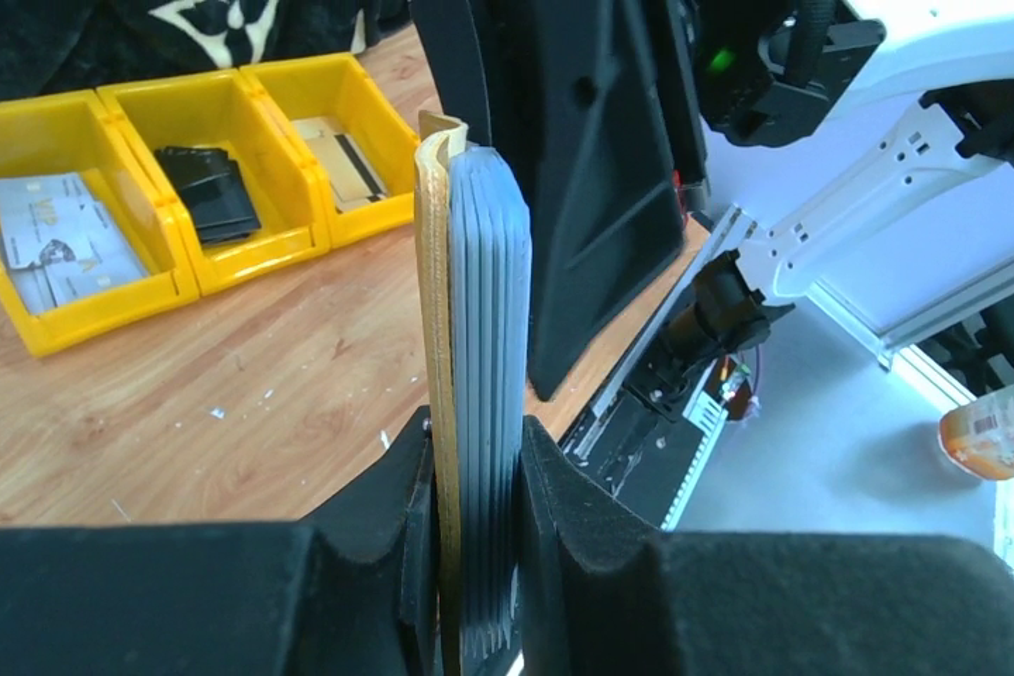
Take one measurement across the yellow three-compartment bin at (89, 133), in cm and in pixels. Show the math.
Physical size ≈ 18.5 cm
Opposite edges: (144, 82), (219, 289)
Apparent size = sqrt((219 - 144)^2 + (289 - 82)^2) = 220 px
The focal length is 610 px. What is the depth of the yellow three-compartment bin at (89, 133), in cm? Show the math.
Distance = focal length * physical size / apparent size = 610 * 18.5 / 220 = 51.3 cm
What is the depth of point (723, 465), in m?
0.641
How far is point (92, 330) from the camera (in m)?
0.436
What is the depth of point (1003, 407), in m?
0.732
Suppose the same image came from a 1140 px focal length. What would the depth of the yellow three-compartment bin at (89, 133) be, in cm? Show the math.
Distance = focal length * physical size / apparent size = 1140 * 18.5 / 220 = 95.9 cm
